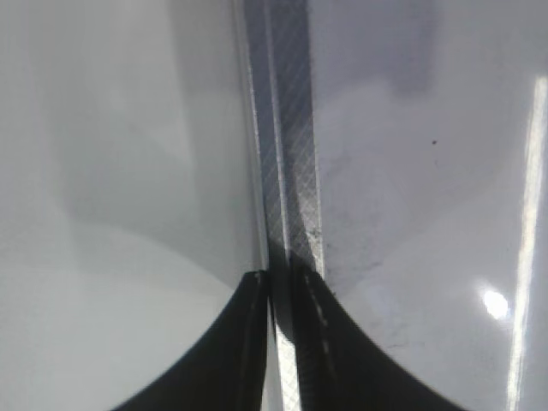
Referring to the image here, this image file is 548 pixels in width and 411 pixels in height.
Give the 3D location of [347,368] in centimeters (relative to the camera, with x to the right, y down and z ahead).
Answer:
(1.2, 3.0, 7.2)

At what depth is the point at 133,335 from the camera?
0.123 meters

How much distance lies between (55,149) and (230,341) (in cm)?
6.4

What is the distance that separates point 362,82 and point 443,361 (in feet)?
0.311

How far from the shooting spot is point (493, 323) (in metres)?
0.138

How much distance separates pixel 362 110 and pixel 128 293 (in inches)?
3.20

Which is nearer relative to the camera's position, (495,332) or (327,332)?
(327,332)

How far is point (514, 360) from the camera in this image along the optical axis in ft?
0.477

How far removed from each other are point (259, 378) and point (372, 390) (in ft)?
0.113

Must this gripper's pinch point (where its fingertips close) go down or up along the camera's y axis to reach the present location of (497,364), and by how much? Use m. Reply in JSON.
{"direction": "down", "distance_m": 0.023}

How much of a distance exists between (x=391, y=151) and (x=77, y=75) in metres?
0.081

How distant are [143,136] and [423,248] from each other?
8.4cm

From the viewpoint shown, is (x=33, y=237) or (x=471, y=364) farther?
(x=471, y=364)

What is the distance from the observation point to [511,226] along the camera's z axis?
0.419 ft

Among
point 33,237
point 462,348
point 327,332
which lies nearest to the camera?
point 327,332

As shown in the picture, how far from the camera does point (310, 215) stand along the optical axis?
0.373 ft

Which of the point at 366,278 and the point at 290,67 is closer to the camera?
the point at 290,67

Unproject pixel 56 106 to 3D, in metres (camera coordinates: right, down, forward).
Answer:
(-0.052, -0.020, 0.102)

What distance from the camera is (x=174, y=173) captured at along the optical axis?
0.112 m

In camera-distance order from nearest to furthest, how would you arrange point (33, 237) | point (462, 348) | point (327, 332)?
point (327, 332) → point (33, 237) → point (462, 348)

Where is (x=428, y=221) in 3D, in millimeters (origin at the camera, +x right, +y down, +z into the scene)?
(44, 9, 121)

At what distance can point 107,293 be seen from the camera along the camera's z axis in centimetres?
11.8

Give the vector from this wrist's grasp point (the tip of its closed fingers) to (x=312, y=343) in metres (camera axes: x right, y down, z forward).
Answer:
(0.005, -0.004, -0.034)

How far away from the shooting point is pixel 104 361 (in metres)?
0.124

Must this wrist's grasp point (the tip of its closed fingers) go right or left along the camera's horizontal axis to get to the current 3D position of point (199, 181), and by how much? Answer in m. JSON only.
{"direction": "left", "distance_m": 0.023}

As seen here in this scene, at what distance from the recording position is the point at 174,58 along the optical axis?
0.103 metres

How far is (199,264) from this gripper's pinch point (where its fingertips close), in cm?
2.8
